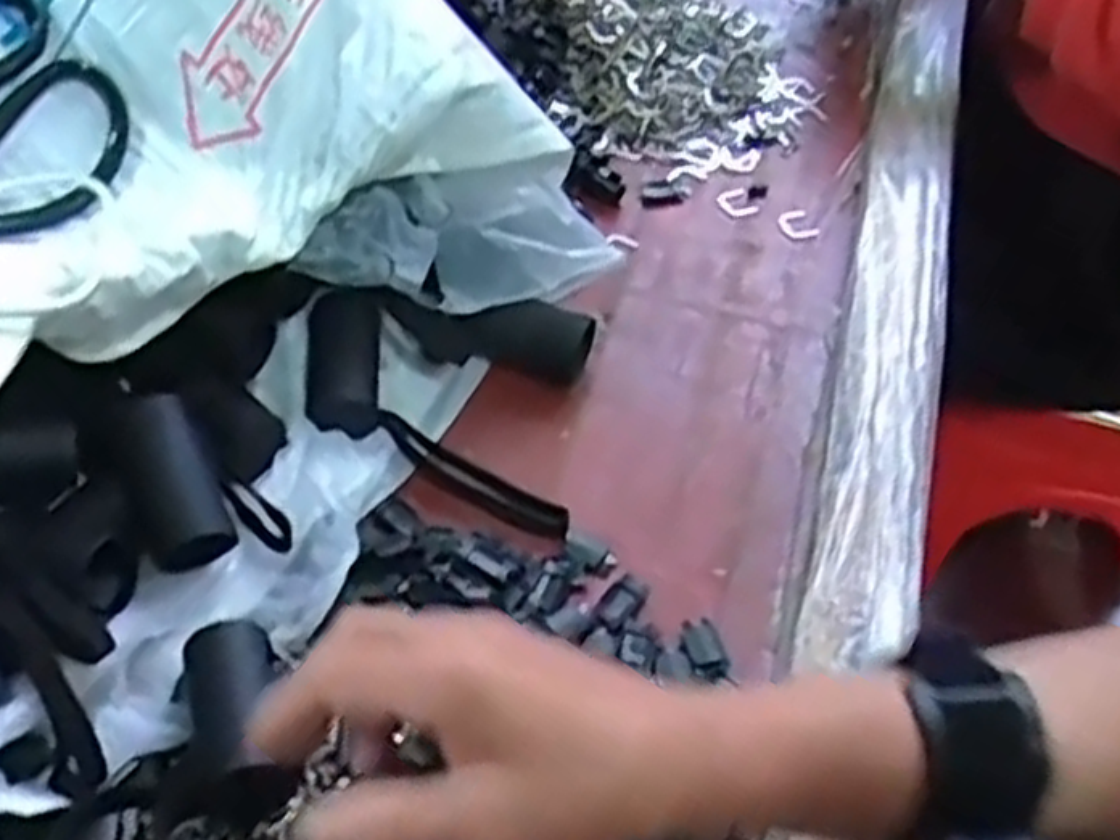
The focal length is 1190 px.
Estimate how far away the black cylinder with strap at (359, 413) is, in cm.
49.8
